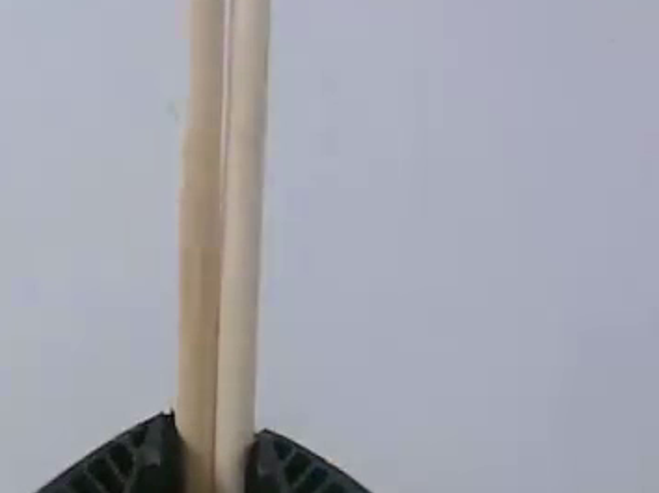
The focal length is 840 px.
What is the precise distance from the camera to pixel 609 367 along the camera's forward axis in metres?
0.348

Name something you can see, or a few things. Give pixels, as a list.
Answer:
- wooden chopsticks [209, 112]

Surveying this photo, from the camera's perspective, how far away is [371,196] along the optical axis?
1.172 ft

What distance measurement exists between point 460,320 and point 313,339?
0.066 metres

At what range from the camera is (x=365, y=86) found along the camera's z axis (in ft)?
1.142

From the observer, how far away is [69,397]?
417 millimetres

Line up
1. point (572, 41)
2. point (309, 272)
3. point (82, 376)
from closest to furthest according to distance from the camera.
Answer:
point (572, 41) < point (309, 272) < point (82, 376)

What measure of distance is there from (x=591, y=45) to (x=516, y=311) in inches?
4.22

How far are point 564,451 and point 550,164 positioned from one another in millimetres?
122

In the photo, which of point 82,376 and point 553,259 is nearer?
point 553,259

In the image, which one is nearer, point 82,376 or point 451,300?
point 451,300

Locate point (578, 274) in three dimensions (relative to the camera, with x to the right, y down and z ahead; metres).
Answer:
(0.099, 0.011, 0.344)

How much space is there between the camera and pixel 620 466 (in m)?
0.356

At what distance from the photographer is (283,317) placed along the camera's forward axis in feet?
1.243

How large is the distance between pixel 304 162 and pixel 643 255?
14.0 centimetres

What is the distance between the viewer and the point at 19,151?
39.0cm

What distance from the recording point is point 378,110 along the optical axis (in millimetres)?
349

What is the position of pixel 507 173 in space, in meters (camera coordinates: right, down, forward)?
(0.070, -0.029, 0.342)
